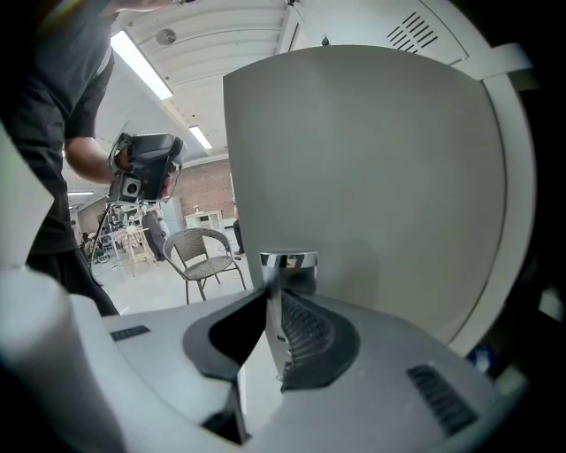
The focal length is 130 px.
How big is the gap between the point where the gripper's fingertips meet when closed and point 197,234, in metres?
1.289

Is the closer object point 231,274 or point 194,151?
point 231,274

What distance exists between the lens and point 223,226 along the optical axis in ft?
15.161

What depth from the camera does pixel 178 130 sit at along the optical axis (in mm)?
2344

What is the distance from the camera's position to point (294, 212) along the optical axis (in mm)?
99

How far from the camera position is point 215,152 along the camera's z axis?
13.176 feet

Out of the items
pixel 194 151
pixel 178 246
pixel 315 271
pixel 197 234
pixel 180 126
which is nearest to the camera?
pixel 315 271

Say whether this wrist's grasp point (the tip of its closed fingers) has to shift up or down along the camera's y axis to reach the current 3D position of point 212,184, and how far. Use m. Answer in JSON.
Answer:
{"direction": "up", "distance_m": 1.508}

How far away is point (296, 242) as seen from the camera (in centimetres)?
10.0

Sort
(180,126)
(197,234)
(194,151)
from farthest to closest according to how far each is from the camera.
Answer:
1. (194,151)
2. (180,126)
3. (197,234)

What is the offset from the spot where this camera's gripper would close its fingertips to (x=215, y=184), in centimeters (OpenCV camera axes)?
(-217.6, -150.7, 431.5)

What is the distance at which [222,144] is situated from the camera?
3877 millimetres

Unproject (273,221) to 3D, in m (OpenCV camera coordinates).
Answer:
(-0.002, -0.003, 0.102)

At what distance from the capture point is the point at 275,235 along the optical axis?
0.336ft

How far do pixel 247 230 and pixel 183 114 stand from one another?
353.9 centimetres

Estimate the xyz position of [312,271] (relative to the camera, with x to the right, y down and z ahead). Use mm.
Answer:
(27, 35, 96)

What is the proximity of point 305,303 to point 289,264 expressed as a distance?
30 mm

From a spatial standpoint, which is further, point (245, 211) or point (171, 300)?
point (171, 300)

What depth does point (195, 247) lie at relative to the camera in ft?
3.666

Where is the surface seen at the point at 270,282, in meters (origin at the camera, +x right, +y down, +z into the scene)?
(-0.005, 0.046, 0.102)

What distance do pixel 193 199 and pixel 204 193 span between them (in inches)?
19.27

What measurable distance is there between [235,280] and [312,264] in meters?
1.581

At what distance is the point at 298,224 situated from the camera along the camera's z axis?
9.9cm

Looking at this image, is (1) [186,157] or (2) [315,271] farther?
(1) [186,157]

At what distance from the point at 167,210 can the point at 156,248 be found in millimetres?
2363

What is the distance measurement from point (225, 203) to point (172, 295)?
3.788 m

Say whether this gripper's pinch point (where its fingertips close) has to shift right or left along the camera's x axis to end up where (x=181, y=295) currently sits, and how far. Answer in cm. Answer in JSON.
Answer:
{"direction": "left", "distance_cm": 112.5}
